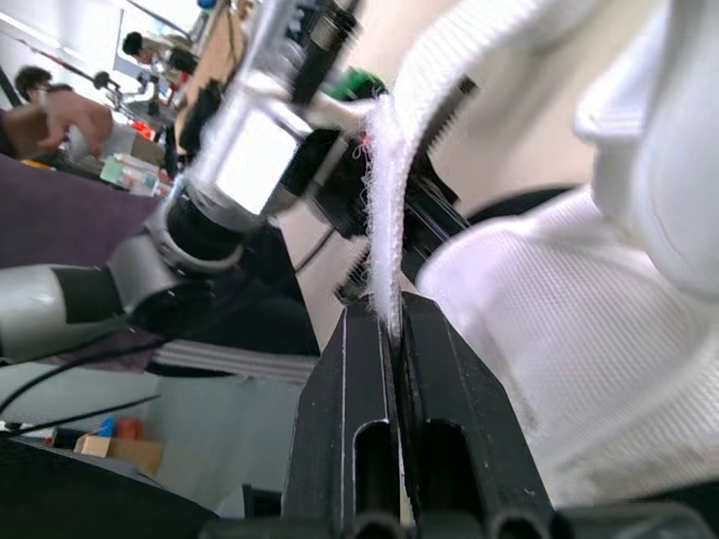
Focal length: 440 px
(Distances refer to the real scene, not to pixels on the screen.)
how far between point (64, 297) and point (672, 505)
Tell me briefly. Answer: About 357 millimeters, straight-line.
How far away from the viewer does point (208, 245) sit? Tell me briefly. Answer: Close to 295 millimeters.
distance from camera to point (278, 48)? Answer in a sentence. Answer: It's roughly 184 millimeters from the lens.
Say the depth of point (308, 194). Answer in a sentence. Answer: I'd estimate 202 millimeters.
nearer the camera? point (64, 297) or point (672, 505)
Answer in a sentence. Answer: Point (672, 505) is closer.
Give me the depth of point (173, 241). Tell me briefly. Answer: Looks like 298 millimeters.
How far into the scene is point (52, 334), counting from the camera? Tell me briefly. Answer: 309 millimeters, roughly.
